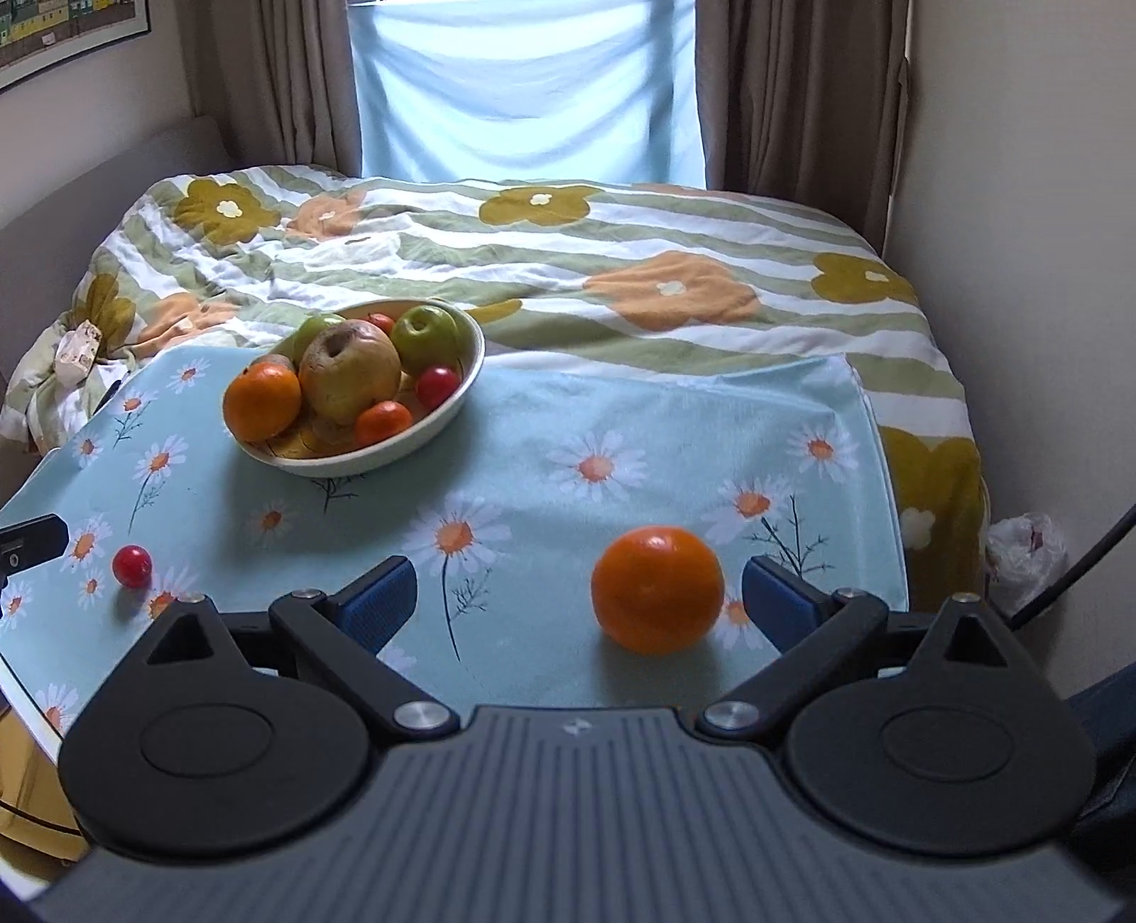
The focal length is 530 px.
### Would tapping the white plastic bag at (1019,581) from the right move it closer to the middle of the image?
yes

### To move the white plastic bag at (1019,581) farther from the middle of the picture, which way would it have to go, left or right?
right

